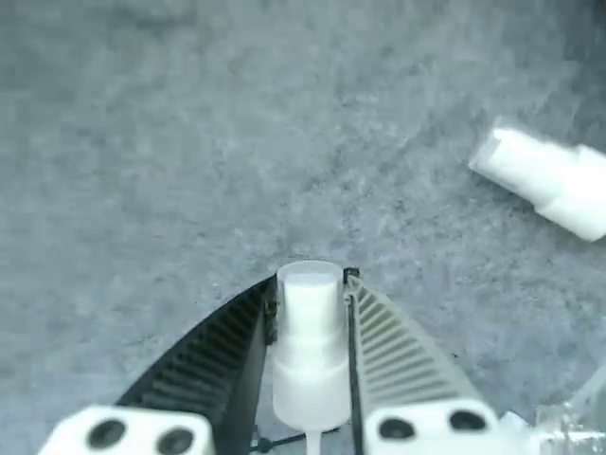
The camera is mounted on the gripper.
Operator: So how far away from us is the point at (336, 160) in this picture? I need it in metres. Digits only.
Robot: 0.148
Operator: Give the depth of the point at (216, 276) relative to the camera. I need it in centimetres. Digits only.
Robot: 17.1
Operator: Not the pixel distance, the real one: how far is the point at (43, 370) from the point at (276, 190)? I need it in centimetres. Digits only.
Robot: 14.9
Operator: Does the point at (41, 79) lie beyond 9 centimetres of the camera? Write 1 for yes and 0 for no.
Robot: 1
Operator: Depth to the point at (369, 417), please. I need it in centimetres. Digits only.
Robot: 7.7
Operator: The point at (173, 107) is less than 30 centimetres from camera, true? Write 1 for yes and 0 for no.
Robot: 1
